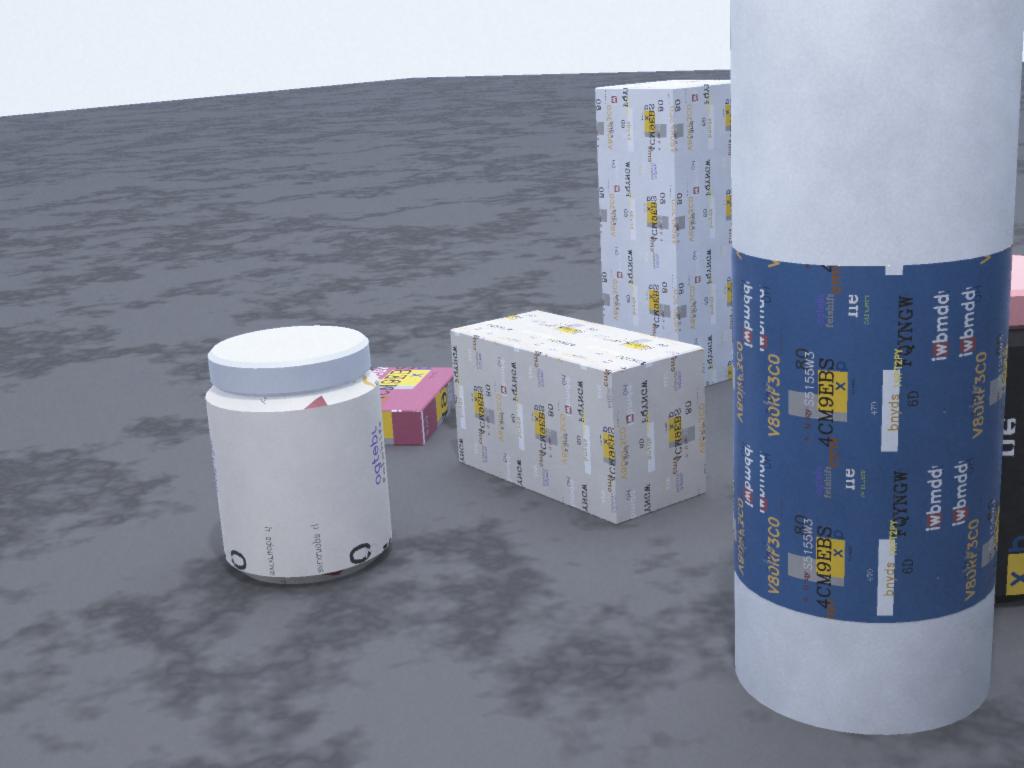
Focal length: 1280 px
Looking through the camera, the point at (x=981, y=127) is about 37.0 centimeters away.
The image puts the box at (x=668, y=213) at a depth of 77.8 centimeters.
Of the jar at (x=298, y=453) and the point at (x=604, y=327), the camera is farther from the point at (x=604, y=327).
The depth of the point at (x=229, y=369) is 53.5 centimeters.
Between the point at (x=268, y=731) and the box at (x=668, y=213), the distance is 44.3 centimeters.
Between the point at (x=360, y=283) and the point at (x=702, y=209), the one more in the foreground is the point at (x=702, y=209).
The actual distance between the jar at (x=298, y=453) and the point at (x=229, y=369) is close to 4.5 centimeters.
